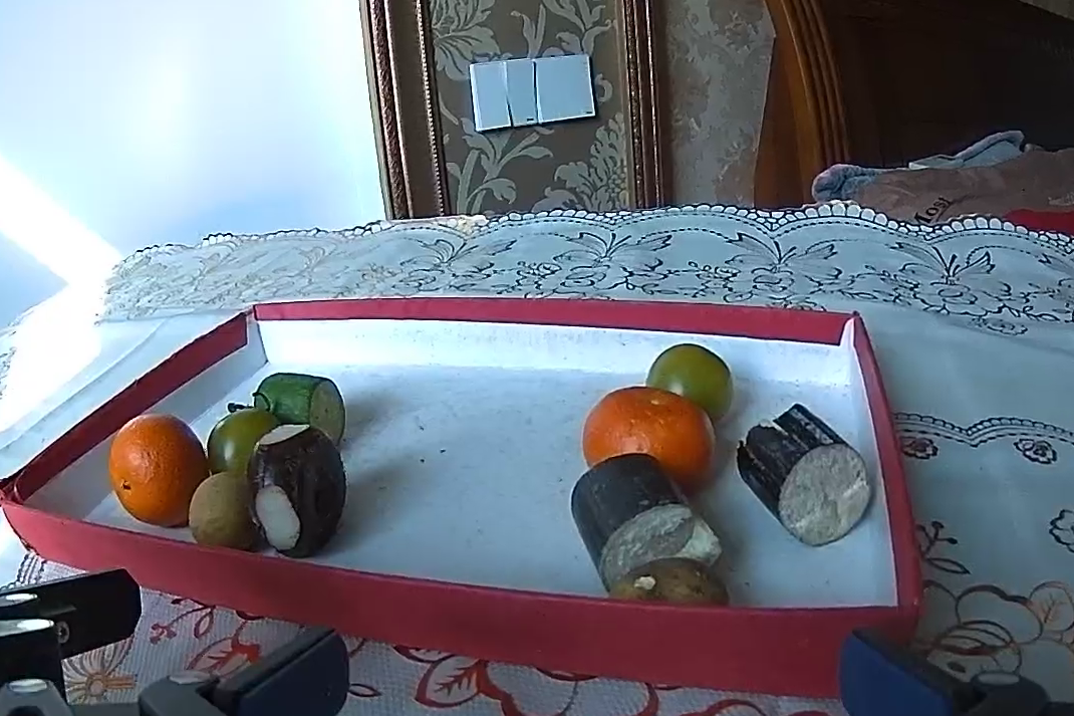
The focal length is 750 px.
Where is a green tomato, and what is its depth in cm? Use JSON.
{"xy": [685, 369], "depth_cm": 27.5}
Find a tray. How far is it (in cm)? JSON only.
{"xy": [456, 550], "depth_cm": 24.0}
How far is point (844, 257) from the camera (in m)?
0.49
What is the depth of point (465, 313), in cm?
35.2
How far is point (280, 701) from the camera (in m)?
0.09
